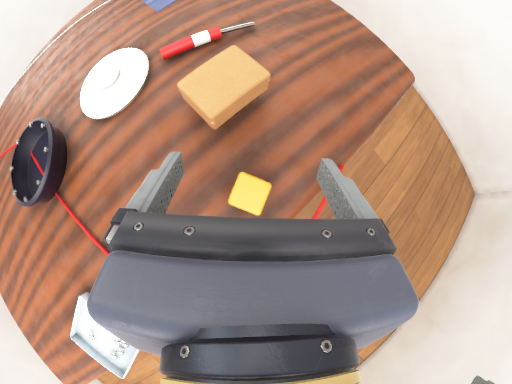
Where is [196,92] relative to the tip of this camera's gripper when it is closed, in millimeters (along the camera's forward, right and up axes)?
(107, -83, 123)

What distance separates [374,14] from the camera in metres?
0.994

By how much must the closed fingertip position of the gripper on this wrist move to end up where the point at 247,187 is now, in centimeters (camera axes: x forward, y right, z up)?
(12.7, -0.9, -1.5)

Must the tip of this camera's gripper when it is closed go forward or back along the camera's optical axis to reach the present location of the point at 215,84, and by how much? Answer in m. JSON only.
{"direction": "forward", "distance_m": 0.110}

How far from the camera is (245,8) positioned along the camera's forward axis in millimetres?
371

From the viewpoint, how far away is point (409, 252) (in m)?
1.127

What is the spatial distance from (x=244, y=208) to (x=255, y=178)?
0.045 metres

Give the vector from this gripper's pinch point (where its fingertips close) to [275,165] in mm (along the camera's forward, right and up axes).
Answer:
(183, 36, 23)

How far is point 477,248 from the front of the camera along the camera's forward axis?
90.4 cm

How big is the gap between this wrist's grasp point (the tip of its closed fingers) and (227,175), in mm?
182

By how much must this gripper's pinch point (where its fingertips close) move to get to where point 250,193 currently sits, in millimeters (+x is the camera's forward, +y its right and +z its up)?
(127, -4, -24)

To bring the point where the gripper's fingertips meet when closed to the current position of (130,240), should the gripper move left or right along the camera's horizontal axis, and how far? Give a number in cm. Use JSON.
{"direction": "left", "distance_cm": 4.1}

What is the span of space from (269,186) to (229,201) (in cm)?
6.0

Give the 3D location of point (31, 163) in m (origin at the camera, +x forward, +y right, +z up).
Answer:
(0.303, -0.574, 0.073)

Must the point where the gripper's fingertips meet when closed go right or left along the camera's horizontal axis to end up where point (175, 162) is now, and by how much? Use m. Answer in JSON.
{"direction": "left", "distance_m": 0.054}

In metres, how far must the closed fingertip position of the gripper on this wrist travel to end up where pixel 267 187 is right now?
0.132

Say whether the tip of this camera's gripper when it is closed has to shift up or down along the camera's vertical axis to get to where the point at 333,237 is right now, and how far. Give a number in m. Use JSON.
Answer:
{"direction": "down", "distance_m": 0.038}

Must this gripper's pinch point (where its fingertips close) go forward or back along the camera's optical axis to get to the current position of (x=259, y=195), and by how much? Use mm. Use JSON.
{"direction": "forward", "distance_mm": 128}

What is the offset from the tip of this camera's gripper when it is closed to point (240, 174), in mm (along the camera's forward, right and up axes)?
(129, -18, 3)

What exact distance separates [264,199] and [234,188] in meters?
0.045
